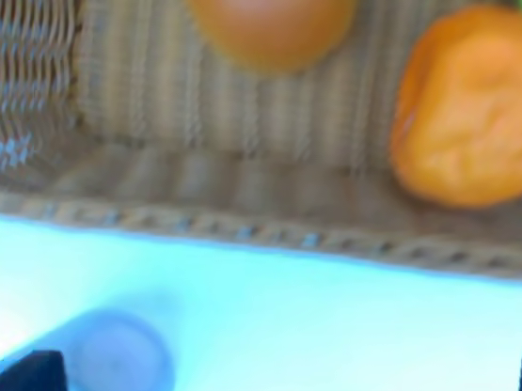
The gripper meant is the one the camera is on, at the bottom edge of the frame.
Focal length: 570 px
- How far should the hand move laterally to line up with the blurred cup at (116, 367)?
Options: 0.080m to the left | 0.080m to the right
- 0.080m to the left
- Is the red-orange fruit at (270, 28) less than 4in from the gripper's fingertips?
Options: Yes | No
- No
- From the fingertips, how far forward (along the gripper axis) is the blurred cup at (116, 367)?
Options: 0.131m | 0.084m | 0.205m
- 0.131m
